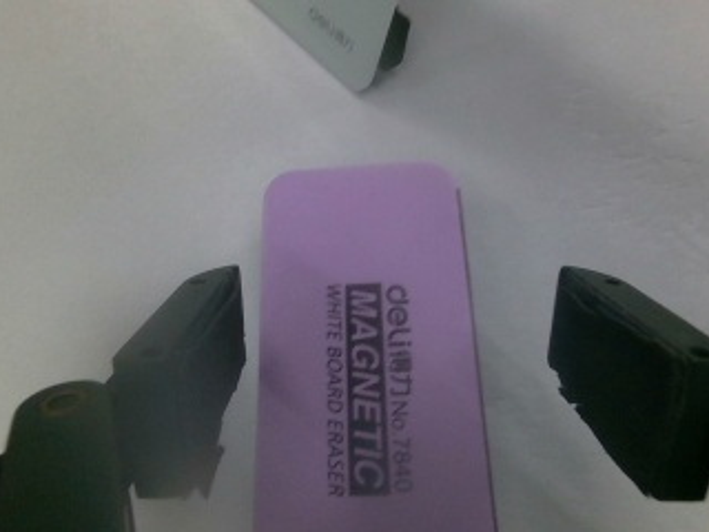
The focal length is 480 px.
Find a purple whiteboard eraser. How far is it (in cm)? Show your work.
Location: (373, 453)
Endpoints: (262, 348), (473, 348)
Span in the image = 473 - 262 = 211 px
True span ~ 4.9 cm
Depth = focal length * true span / span in the image = 480 * 4.9 / 211 = 11.1 cm
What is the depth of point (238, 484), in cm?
13.2
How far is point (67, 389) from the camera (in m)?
0.064
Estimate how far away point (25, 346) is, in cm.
14.7
